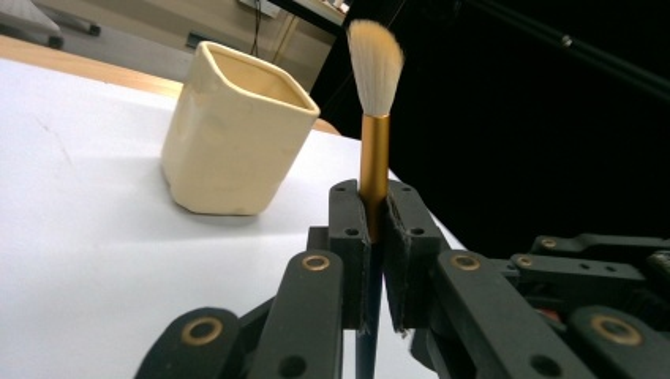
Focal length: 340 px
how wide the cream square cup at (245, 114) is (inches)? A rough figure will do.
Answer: Just about 4 in.
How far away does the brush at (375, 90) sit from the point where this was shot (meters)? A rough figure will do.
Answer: Close to 0.08 m.
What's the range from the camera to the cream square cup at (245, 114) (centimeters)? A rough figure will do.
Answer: Depth: 22 cm.
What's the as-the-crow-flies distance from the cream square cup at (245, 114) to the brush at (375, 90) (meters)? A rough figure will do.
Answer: approx 0.15 m
